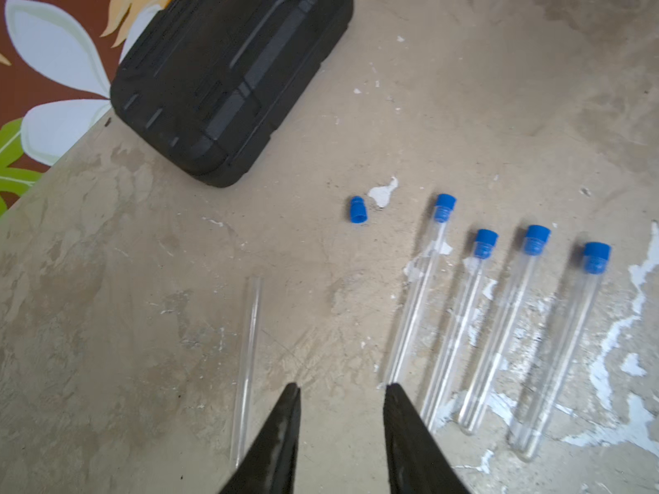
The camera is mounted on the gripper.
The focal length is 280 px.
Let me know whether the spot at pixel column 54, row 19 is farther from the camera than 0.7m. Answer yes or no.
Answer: no
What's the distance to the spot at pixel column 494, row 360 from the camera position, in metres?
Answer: About 0.21m from the camera.
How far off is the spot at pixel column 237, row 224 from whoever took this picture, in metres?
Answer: The camera is 0.28m from the spot at pixel column 237, row 224.
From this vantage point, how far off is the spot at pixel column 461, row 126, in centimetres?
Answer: The spot at pixel column 461, row 126 sits about 26cm away.
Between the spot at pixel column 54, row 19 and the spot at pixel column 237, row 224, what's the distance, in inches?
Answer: It's about 11in.
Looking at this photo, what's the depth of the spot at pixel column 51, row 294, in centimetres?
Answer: Somewhere near 31cm.
